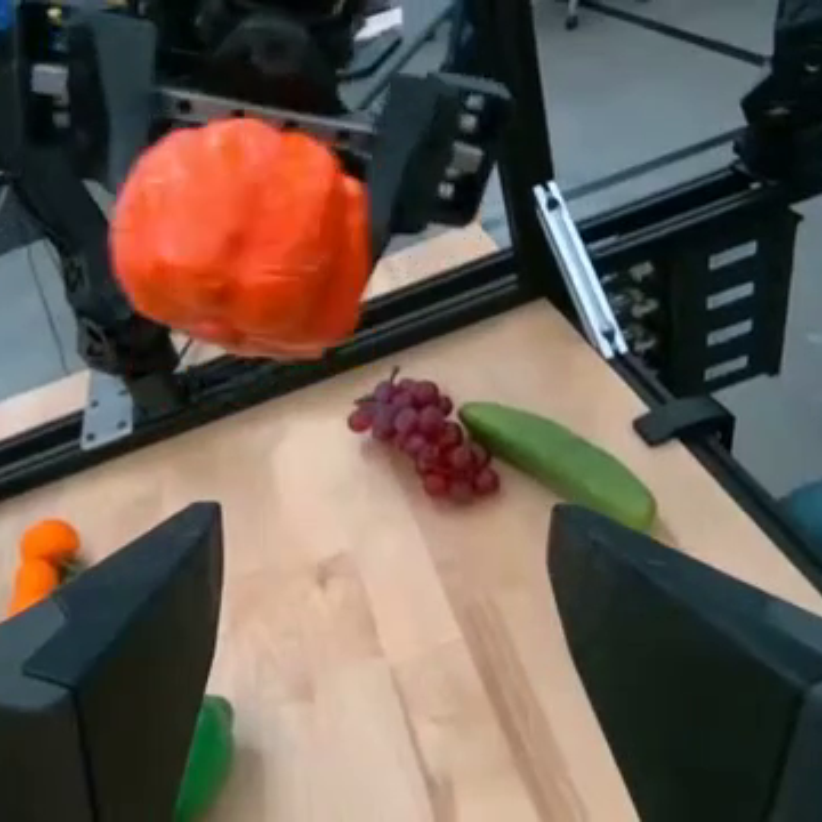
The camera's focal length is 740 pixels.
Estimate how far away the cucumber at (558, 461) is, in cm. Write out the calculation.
True size ≈ 3.7 cm
Edges: (545, 484), (574, 435)
Size in the image = √((574 - 545)² + (484 - 435)²) = 57 px
Distance = focal length · true size / size in the image = 740 · 3.7 / 57 = 48.0 cm
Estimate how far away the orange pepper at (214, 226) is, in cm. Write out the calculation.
True size ≈ 7.4 cm
Edges: (117, 198), (369, 272)
Size in the image = √((369 - 117)² + (272 - 198)²) = 263 px
Distance = focal length · true size / size in the image = 740 · 7.4 / 263 = 20.8 cm
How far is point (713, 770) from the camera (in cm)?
7.1
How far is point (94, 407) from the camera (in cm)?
71.8
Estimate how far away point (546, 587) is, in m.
0.447
